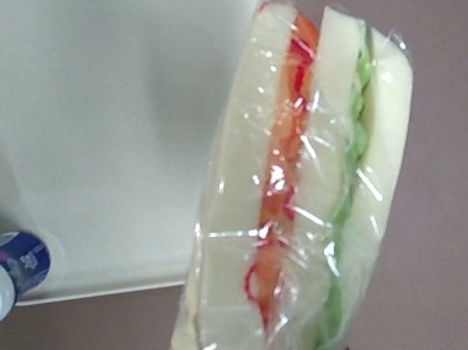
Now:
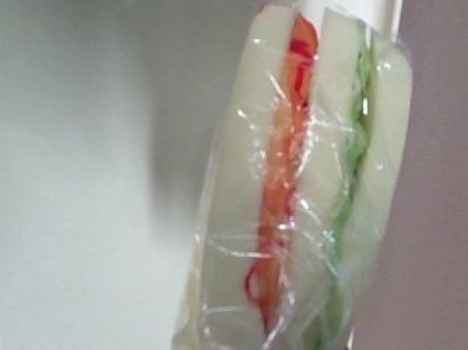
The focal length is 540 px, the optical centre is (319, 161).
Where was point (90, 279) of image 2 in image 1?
[115, 195]
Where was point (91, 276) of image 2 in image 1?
[116, 192]
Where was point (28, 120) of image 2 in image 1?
[67, 89]
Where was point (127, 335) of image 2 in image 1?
[146, 236]
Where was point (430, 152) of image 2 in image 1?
hidden
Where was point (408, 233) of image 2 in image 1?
hidden
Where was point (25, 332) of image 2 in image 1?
[79, 242]
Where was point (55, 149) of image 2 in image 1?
[84, 105]
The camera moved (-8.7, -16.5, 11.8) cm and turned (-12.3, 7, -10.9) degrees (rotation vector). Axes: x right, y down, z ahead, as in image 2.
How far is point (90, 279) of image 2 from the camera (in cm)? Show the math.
Match in image 1: (115, 195)
Lens distortion: small
Corrected for the turn = (115, 195) rotated by (12.3, -7, 10.9) degrees = (40, 28)
Shift in y = 28 − 279 = -251 px
Pixels from centre = 28 − 161 = -133 px
Depth = (focal length × move down − pixels from centre × move ahead) ÷ shift = (540 × (-16.5) − (-133) × 11.8) ÷ (-251) = (-8910 − (-1569.4)) ÷ (-251) = -7340.6 ÷ (-251) = 29.2 cm
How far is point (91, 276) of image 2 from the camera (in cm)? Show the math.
Match in image 1: (116, 192)
Lens distortion: small
Corrected for the turn = (116, 192) rotated by (12.3, -7, 10.9) degrees = (41, 25)
Shift in y = 25 − 276 = -251 px
Pixels from centre = 25 − 161 = -136 px
Depth = (focal length × move down − pixels from centre × move ahead) ÷ shift = (540 × (-16.5) − (-136) × 11.8) ÷ (-251) = (-8910 − (-1604.8)) ÷ (-251) = -7305.2 ÷ (-251) = 29.1 cm
